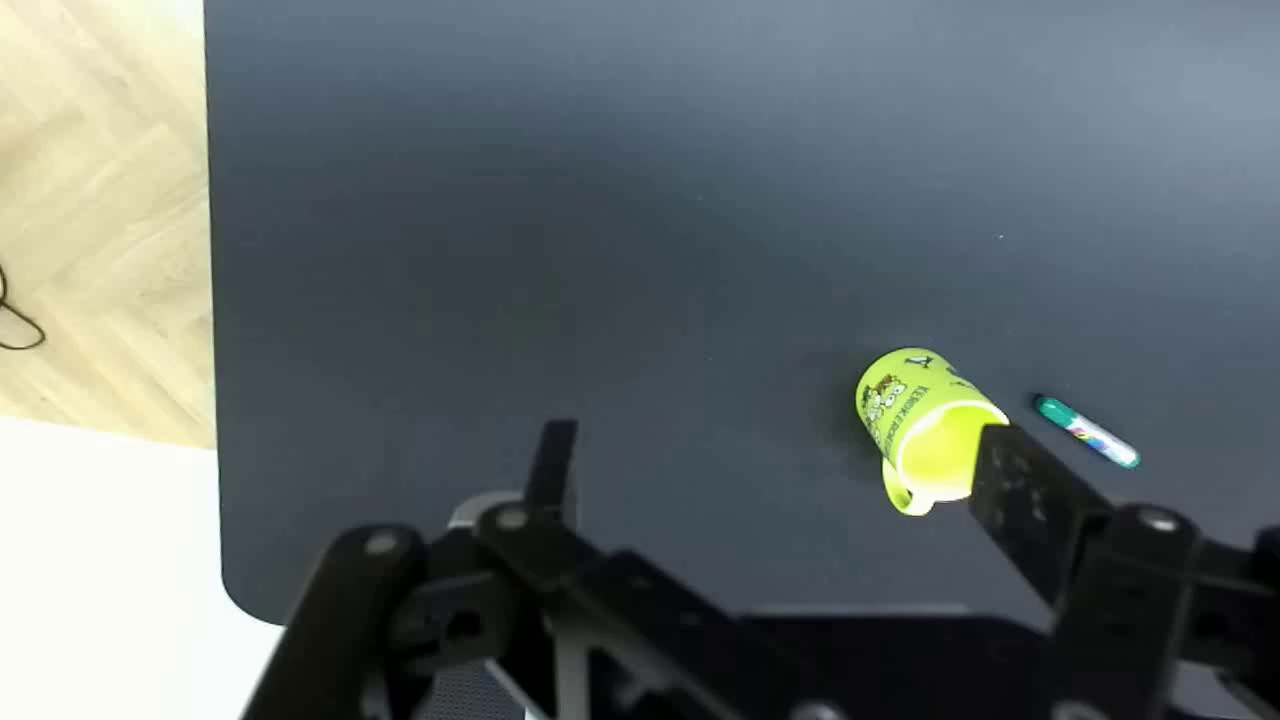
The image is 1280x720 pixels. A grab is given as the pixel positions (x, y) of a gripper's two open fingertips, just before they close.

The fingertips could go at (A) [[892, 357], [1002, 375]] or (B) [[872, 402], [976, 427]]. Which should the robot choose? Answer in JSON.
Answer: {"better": "B", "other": "slips"}

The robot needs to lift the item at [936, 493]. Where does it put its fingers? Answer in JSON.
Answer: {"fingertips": [[873, 449], [965, 420]]}

